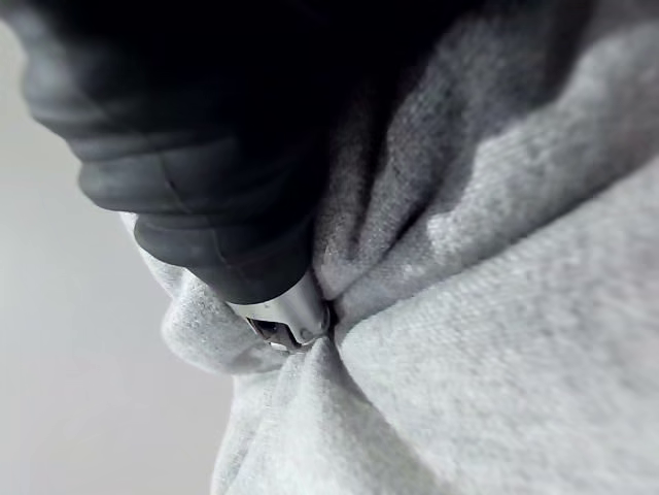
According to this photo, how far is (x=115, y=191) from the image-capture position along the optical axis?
0.204 ft

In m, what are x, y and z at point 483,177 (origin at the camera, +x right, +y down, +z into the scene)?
(0.030, -0.015, 0.057)

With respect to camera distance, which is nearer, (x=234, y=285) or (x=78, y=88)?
(x=78, y=88)

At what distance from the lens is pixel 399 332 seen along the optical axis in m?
0.064

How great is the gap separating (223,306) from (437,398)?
60 millimetres

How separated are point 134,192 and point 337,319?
0.186 feet

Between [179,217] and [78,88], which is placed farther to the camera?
[179,217]

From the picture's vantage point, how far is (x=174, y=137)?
0.050 m

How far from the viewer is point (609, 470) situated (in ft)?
0.132

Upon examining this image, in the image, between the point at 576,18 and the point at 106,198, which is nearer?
the point at 576,18

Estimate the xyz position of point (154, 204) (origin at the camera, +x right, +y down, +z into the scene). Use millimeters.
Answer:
(-34, -11, 64)

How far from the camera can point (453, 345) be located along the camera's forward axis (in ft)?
0.197

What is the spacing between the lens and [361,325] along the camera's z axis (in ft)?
0.243

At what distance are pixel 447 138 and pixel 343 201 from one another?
2.3 centimetres

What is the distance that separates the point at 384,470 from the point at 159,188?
73 millimetres

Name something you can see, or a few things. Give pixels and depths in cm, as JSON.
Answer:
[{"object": "cushion", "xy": [494, 361], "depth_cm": 5.6}]

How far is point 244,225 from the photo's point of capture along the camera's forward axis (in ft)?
0.209

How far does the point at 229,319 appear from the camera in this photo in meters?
0.092
